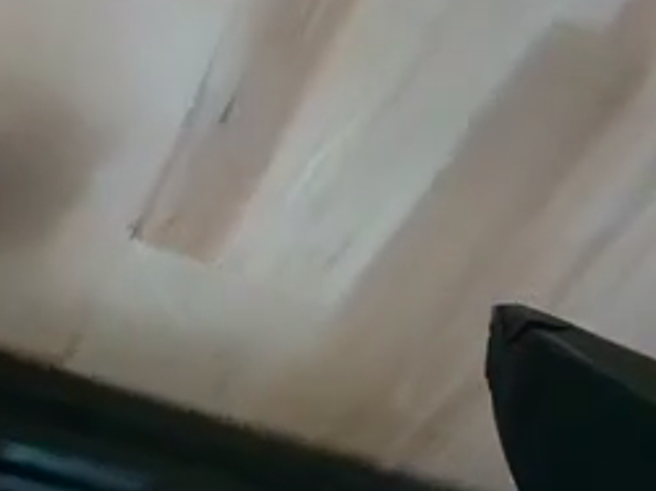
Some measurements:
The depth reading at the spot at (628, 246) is 17 centimetres.
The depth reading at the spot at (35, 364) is 18 centimetres.
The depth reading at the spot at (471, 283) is 17 centimetres.
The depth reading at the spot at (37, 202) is 15 centimetres.
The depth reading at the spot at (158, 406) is 19 centimetres.
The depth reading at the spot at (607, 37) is 14 centimetres.
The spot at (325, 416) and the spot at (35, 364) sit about 7 centimetres from each other.
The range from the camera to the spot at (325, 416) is 20 centimetres.
